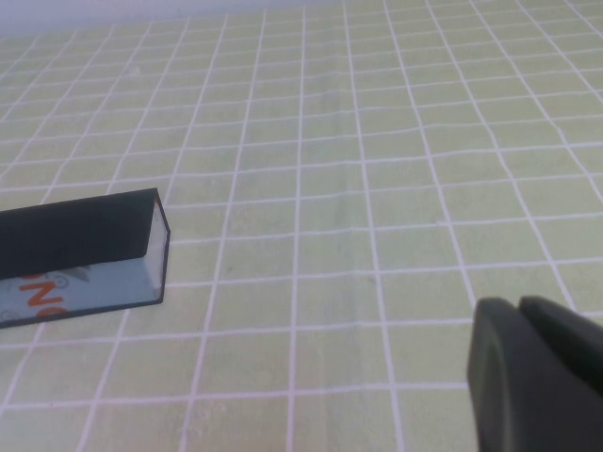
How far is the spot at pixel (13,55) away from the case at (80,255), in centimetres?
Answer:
approximately 51.1 centimetres
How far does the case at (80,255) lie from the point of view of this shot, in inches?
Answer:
approximately 12.7 inches
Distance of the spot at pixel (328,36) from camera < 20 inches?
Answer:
no
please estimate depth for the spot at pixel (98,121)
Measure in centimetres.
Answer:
approximately 53.9 centimetres
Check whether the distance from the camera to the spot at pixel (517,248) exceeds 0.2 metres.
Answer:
yes
